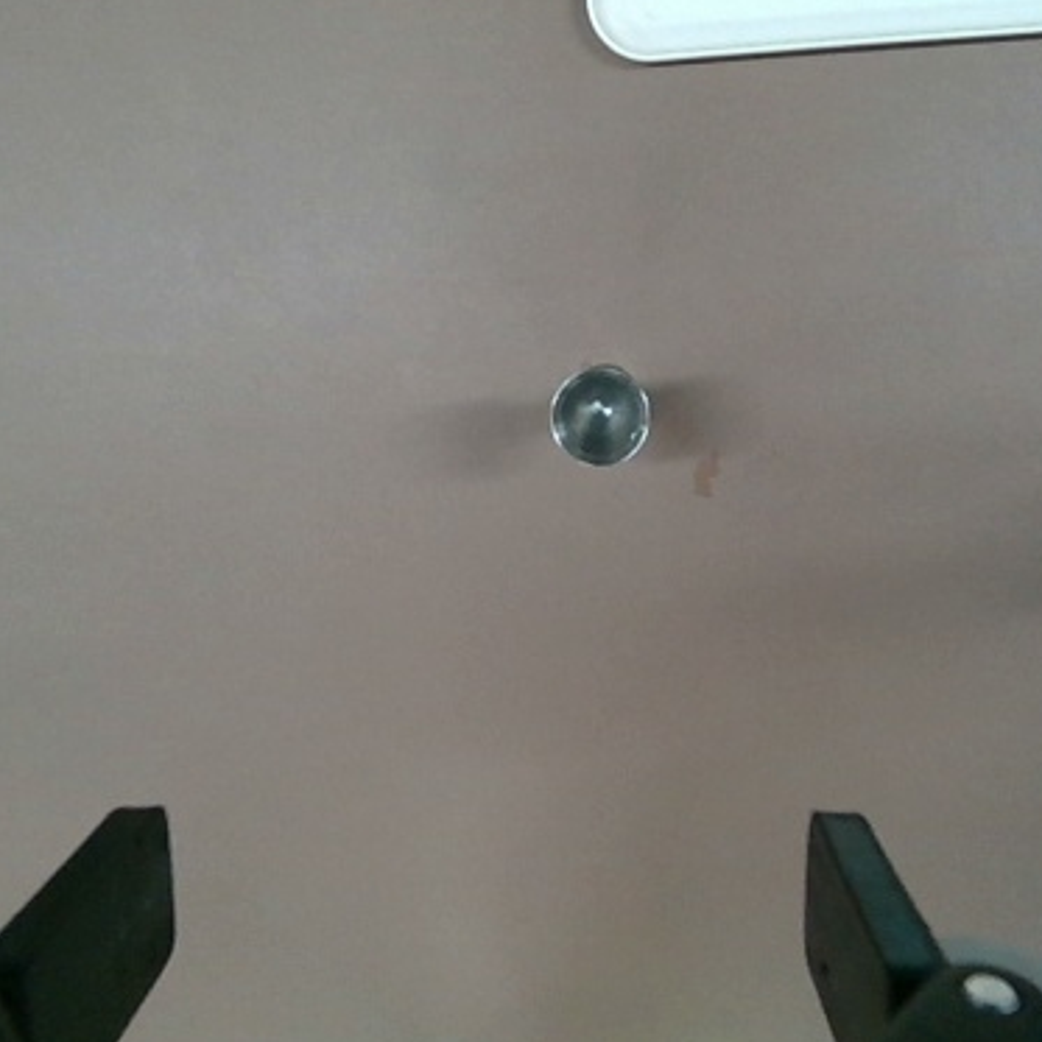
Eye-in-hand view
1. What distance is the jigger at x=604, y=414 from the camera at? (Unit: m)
I'd estimate 0.532 m.
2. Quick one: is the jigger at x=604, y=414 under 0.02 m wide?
no
